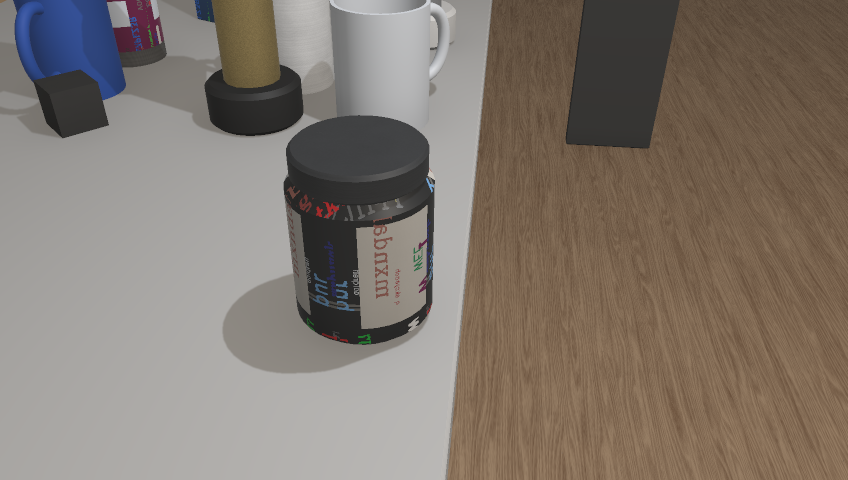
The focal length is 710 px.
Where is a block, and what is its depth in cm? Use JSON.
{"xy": [71, 103], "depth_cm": 55.0}
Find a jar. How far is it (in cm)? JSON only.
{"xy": [361, 227], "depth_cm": 31.8}
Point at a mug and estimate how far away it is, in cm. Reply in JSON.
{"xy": [386, 57], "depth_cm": 52.7}
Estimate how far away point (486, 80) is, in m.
2.28
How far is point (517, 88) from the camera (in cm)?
222.9
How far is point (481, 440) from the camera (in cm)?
108.0
